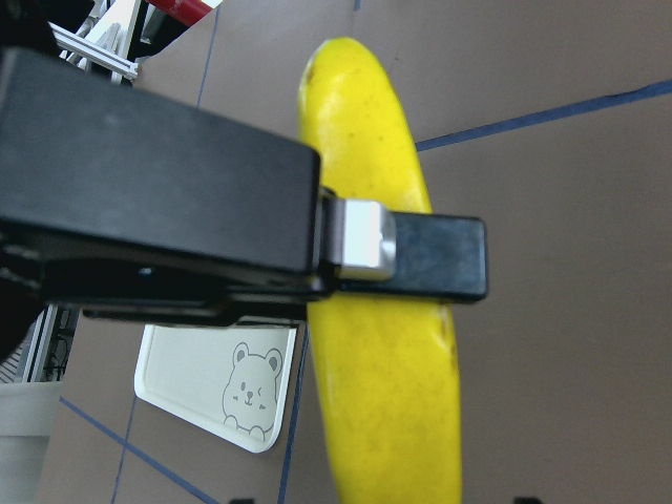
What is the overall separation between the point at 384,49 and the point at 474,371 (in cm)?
35.7

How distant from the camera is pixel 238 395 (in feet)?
1.892

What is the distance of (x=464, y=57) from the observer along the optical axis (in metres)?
0.448

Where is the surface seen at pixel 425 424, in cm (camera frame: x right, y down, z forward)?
(2.0, 3.9, 11.0)

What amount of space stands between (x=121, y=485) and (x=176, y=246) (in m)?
0.821

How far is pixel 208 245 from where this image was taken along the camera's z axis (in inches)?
3.03

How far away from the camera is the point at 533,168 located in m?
0.372

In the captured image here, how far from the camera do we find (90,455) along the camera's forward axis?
854 mm

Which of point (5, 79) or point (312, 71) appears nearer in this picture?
point (5, 79)

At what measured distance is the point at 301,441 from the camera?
0.485 m

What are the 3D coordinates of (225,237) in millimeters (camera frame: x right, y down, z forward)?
(-18, -2, 78)

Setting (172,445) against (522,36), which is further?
(172,445)

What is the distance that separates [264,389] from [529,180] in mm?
356

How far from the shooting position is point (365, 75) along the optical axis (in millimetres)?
137

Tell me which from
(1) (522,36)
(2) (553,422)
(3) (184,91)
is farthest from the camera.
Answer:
(3) (184,91)

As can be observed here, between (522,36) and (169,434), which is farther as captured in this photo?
(169,434)

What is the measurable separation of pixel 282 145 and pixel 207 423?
590 millimetres

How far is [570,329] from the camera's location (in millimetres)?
325

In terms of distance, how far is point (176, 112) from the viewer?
78 millimetres

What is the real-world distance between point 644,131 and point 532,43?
0.127m

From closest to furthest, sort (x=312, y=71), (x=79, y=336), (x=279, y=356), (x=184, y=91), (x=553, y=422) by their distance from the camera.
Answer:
1. (x=312, y=71)
2. (x=553, y=422)
3. (x=279, y=356)
4. (x=184, y=91)
5. (x=79, y=336)

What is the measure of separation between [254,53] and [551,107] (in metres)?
0.529

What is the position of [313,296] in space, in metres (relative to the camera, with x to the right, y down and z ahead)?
(-0.005, 0.010, 0.102)
